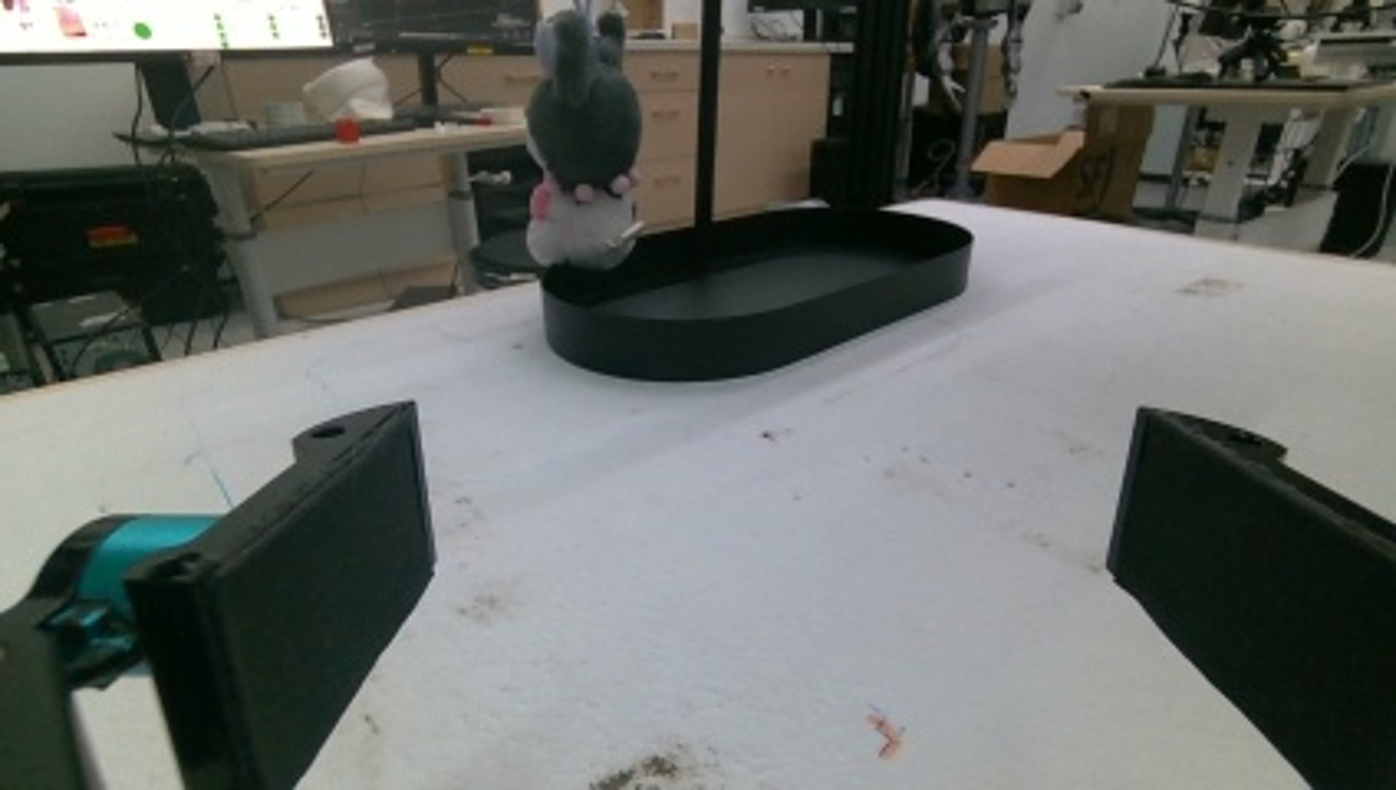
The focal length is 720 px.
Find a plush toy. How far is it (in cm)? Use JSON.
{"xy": [584, 106], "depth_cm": 33.8}
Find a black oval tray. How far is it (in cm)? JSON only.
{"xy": [735, 294], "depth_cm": 44.6}
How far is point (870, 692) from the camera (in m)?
0.17
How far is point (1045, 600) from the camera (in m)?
0.19
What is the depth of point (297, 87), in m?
1.92
